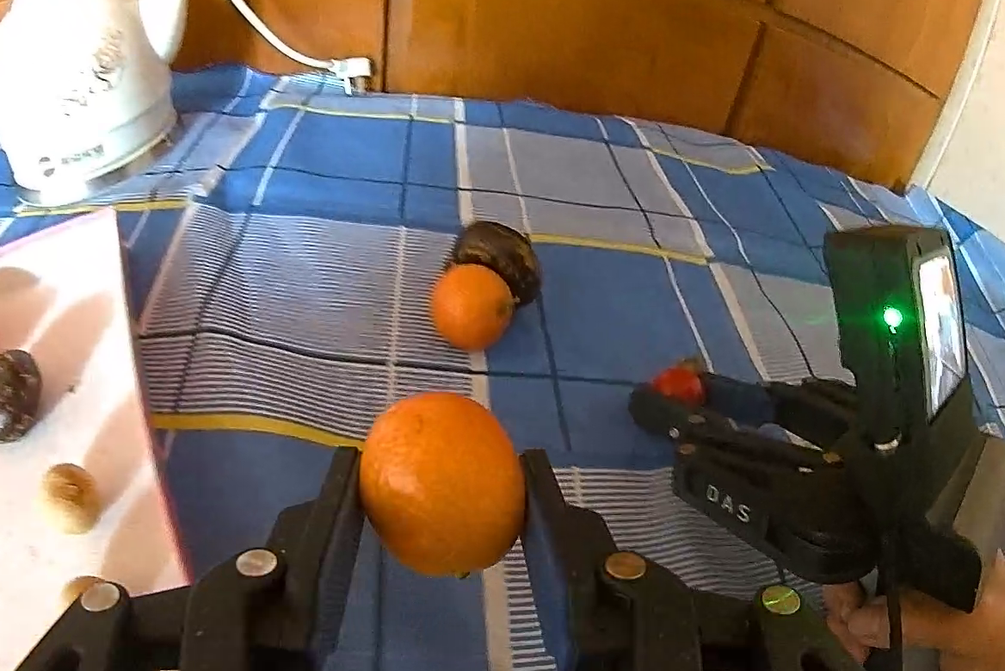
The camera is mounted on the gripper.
Input: How distant is the large orange at (440, 463) from the blue checked cloth at (286, 242), in cm? Return JSON.
Output: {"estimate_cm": 22.2}
Input: I'd like to know the width of the large orange at (440, 463). (in cm) Return JSON.
Output: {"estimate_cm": 3.3}
Input: Which is more close to camera, the blue checked cloth or the large orange at (440, 463)? Return JSON.
Output: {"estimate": "large orange"}
